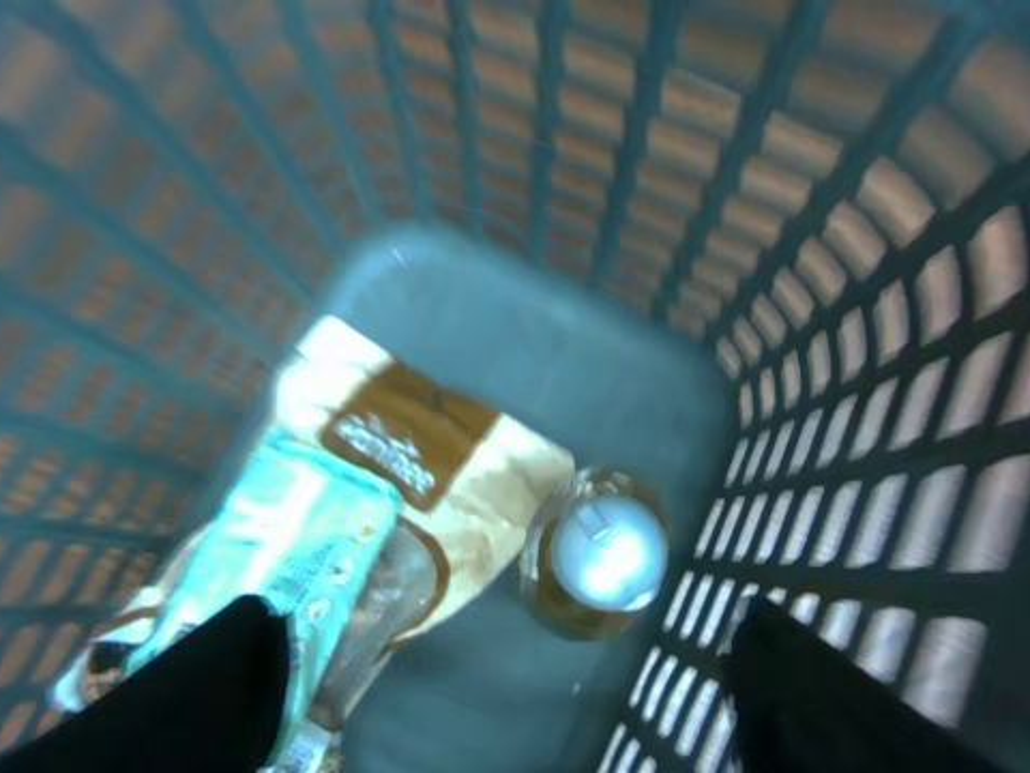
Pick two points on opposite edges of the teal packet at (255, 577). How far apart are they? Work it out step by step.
Actual span ≈ 7.2 cm
Endpoints: (200, 546), (343, 628)
Span in the image = √((343 - 200)² + (628 - 546)²) = 165 px
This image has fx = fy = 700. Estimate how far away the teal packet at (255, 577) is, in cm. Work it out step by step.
Distance from the camera = focal length × actual span / span in the image = 700 × 7.2 / 165 = 30.5 cm
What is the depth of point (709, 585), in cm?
29.0
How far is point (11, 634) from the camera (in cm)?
27.7
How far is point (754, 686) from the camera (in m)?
0.085
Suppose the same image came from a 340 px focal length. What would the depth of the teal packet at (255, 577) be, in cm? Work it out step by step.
Distance from the camera = focal length × actual span / span in the image = 340 × 7.2 / 165 = 14.8 cm
